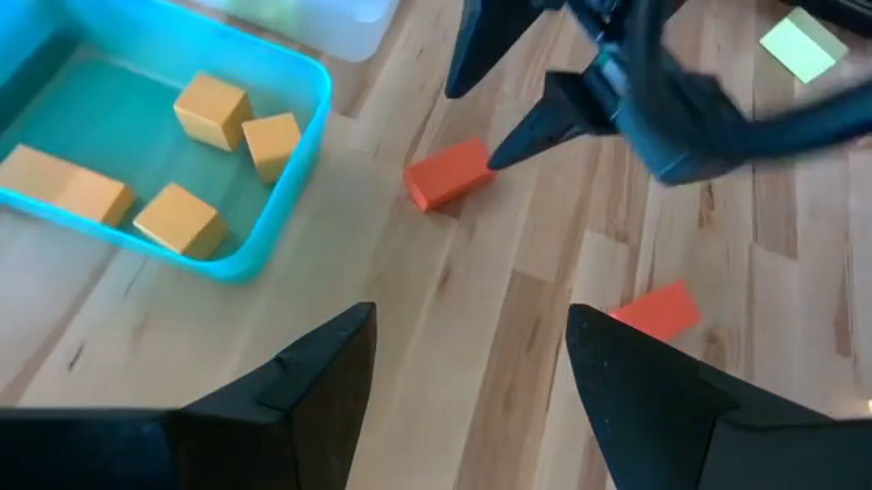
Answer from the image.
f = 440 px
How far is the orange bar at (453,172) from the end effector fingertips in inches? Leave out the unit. 7.8
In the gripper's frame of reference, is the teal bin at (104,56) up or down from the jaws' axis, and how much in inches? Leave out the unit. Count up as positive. 3.0
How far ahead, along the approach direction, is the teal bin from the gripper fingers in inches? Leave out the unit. 8.4
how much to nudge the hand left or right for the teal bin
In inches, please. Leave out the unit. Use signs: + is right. -9.0
